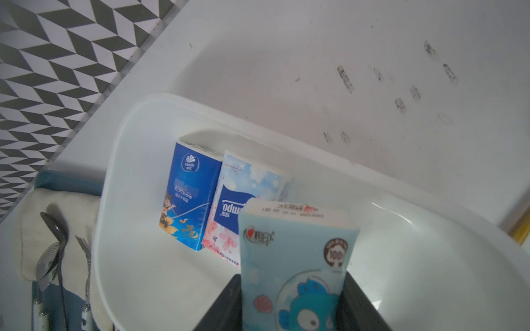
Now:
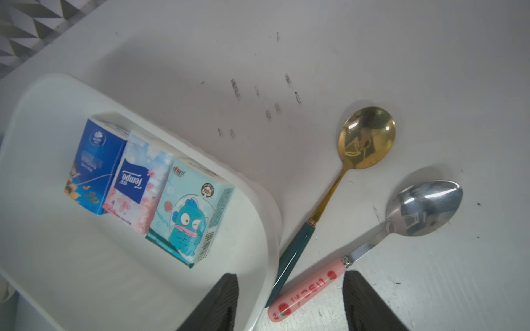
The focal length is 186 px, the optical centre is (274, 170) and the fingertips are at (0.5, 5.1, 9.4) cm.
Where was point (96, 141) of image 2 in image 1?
[189, 167]
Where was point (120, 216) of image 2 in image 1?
[225, 255]
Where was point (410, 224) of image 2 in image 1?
out of view
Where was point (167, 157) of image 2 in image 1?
[276, 178]
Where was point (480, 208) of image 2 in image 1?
out of view
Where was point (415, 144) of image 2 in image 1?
out of view
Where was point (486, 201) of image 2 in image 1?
out of view
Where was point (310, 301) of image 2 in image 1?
out of view
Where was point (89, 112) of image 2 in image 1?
[177, 134]
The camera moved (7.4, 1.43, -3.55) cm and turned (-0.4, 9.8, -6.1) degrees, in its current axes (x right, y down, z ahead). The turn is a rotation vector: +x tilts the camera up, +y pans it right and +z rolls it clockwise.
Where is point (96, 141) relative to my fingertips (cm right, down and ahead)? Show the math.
Same point in image 1: (189, 167)
Lens distortion: small
Corrected for the turn = (189, 167) rotated by (0.4, -9.8, 6.1) degrees = (148, 154)
Disparity in x = 148 - 96 = 52 px
Pixels from centre = 148 - 274 = -126 px
Depth = (focal length × move right - pixels from centre × move ahead) / disparity = (186 × 7.4 - (-126) × (-3.55)) / 52 = (1376.4 - 447.3) / 52 = 929.1 / 52 = 17.9 cm
Right of the camera = (x - centre x) × depth / focal length = (96 - 274) × 17.9 / 186 = -17.1 cm
Down from the camera = (y - centre y) × depth / focal length = (141 - 170) × 17.9 / 186 = -2.8 cm
Offset = (right, down, depth) - fingertips = (-17.1, -2.8, 17.9) - (0.5, 5.1, 9.4) = (-17.6, -7.9, 8.5) cm
Is that point where the fingertips would close? no
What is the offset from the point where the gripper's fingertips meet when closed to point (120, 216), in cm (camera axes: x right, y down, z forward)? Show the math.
Same point in image 1: (225, 255)
Lens distortion: small
Corrected for the turn = (225, 255) rotated by (0.4, -9.8, 6.1) degrees = (180, 251)
Disparity in x = 180 - 120 = 60 px
Pixels from centre = 180 - 274 = -94 px
Depth = (focal length × move right - pixels from centre × move ahead) / disparity = (186 × 7.4 - (-94) × (-3.55)) / 60 = (1376.4 - 333.7) / 60 = 1042.7 / 60 = 17.4 cm
Right of the camera ≈ -14.5 cm
Down from the camera ≈ 4.0 cm
Offset = (right, down, depth) - fingertips = (-14.5, 4.0, 17.4) - (0.5, 5.1, 9.4) = (-15.0, -1.1, 8.0) cm
Is that point where the fingertips would close? no
